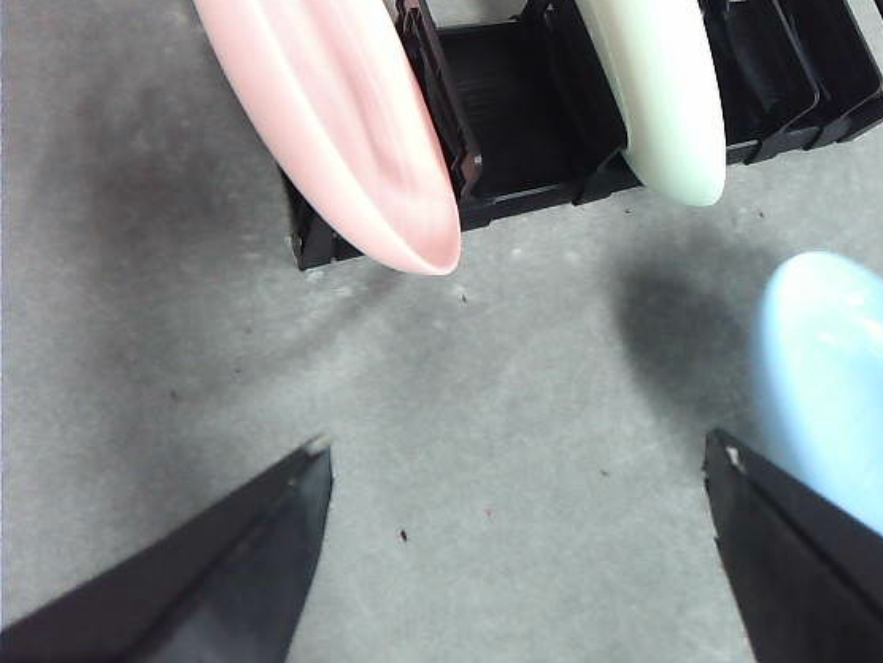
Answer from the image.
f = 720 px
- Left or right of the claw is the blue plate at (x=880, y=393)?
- Right
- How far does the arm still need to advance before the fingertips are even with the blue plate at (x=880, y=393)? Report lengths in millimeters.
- 240 millimeters
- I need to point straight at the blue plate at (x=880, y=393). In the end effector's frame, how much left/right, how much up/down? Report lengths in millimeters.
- Right: 193 millimeters / down: 122 millimeters
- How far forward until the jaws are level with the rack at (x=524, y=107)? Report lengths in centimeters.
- 33.0 centimeters
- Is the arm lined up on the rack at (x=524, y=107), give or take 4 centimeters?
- Yep
